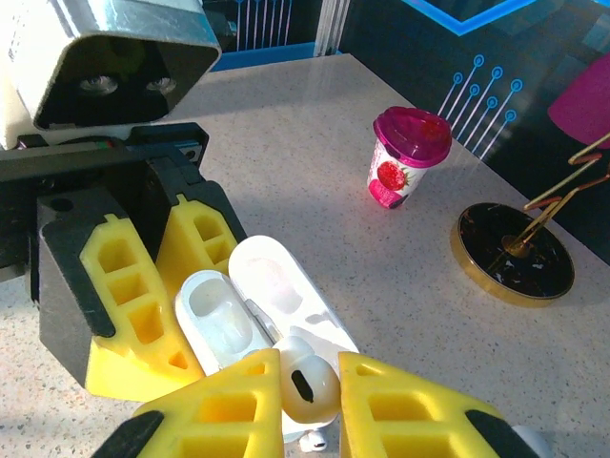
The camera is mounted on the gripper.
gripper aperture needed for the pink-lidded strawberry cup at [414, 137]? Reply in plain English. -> The pink-lidded strawberry cup at [414, 137] has a width of 0.081 m.
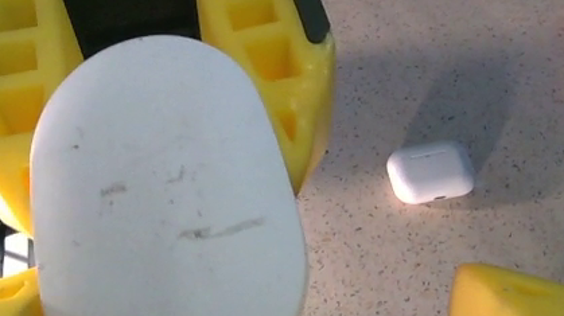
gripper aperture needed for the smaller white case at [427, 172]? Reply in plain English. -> The smaller white case at [427, 172] has a width of 0.058 m.
